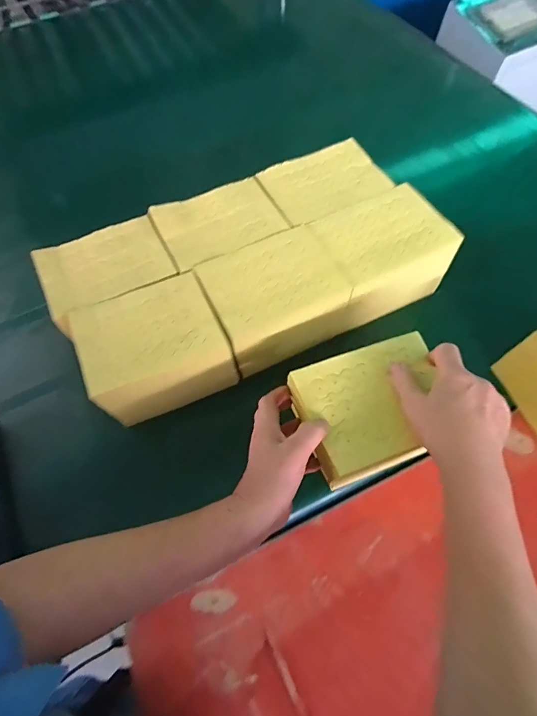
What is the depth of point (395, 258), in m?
0.497
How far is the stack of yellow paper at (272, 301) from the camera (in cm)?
53.6
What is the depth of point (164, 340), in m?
0.456
